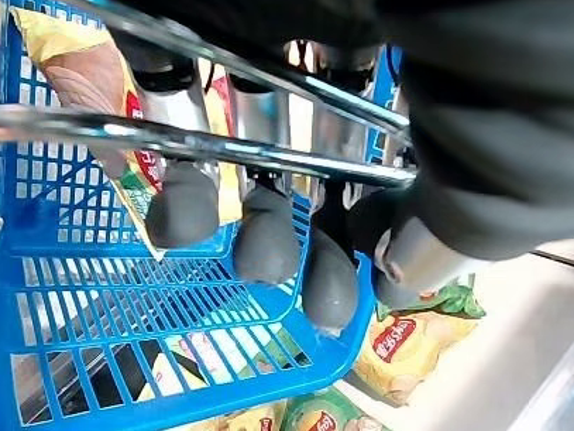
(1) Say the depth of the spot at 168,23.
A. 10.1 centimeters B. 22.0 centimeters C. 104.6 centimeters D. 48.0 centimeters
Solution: A.
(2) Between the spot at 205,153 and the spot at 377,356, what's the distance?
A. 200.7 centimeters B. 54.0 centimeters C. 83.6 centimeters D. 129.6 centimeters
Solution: B.
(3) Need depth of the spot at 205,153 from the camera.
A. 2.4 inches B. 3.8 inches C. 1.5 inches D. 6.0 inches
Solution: B.
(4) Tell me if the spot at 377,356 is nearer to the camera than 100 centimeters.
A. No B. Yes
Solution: B.
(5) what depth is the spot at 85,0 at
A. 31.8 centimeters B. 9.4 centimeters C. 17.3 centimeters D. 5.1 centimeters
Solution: B.
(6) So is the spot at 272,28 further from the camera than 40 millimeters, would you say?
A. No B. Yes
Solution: B.
